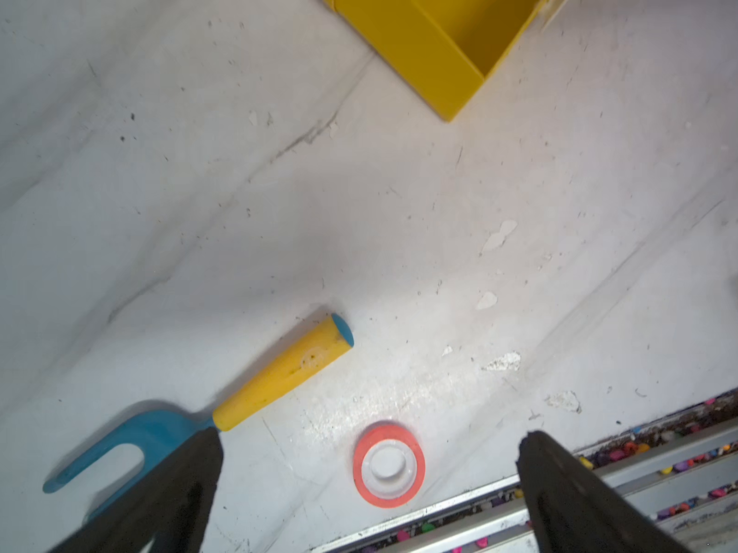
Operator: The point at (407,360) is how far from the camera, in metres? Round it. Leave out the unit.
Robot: 0.23
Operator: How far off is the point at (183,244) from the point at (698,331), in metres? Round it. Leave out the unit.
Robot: 0.40
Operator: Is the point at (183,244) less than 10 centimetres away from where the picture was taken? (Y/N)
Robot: N
